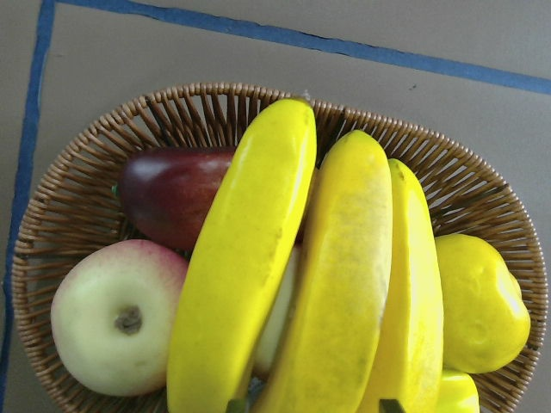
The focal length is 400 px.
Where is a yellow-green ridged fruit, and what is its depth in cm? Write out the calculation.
Location: (245, 241)
Opposite edges: (196, 243), (283, 271)
Apparent size = sqrt((283 - 196)**2 + (271 - 243)**2) = 91 px
Physical size ~ 3.8 cm
Distance from the camera = focal length * physical size / apparent size = 400 * 3.8 / 91 = 16.7 cm
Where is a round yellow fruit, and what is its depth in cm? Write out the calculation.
Location: (486, 317)
Opposite edges: (480, 238), (488, 371)
Apparent size = sqrt((488 - 480)**2 + (371 - 238)**2) = 133 px
Physical size ~ 7.1 cm
Distance from the camera = focal length * physical size / apparent size = 400 * 7.1 / 133 = 21.4 cm
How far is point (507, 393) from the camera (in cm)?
24.8
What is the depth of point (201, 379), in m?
0.163
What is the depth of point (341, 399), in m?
0.161
